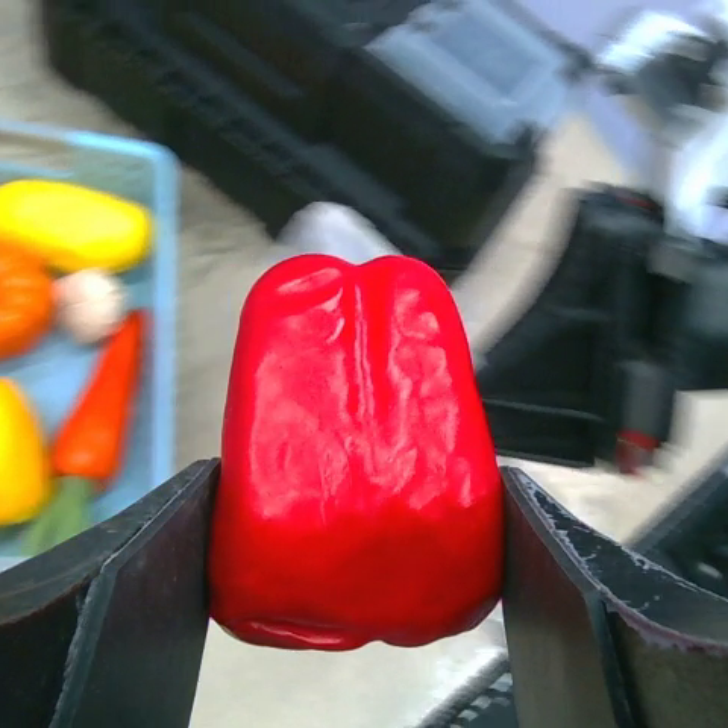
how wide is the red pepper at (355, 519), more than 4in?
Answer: No.
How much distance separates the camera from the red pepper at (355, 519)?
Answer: ~12.0cm.
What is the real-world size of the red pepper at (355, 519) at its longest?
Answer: ~8.0cm.
